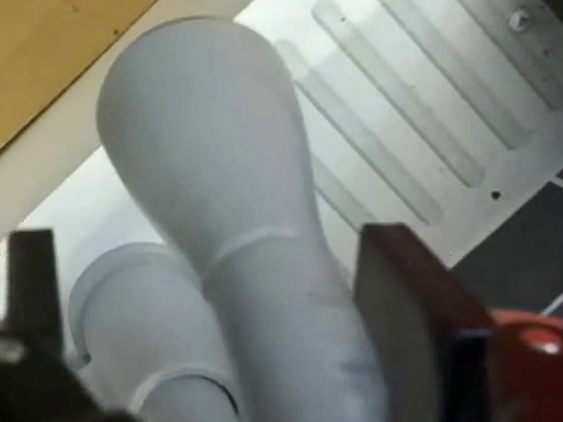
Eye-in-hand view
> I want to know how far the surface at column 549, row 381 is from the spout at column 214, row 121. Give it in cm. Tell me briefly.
Just about 6.9 cm.
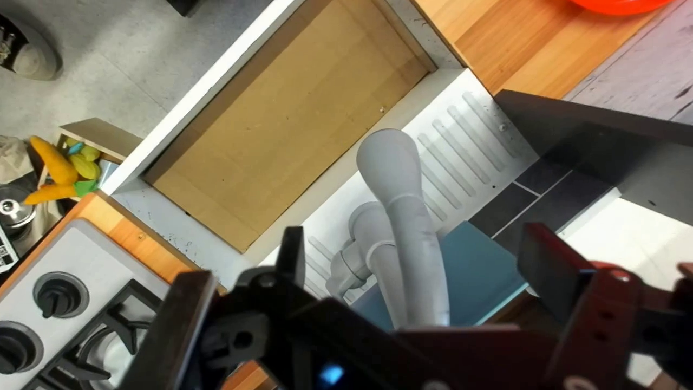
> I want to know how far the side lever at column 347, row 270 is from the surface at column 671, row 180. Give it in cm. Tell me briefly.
Just about 21.7 cm.
